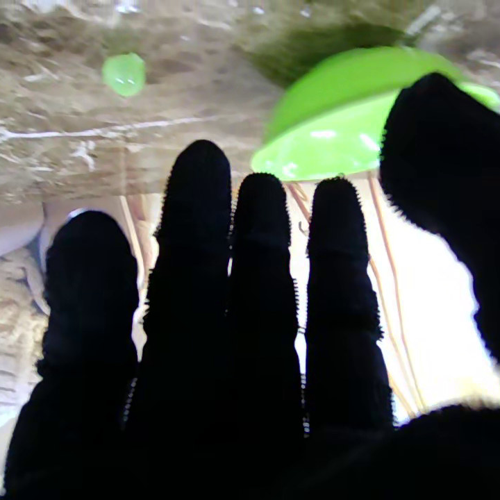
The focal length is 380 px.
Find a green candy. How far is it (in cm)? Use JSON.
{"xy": [124, 67], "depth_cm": 18.9}
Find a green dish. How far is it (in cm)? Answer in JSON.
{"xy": [331, 112], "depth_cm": 19.1}
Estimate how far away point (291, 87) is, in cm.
24.5
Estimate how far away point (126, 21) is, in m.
0.165
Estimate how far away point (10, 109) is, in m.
0.217
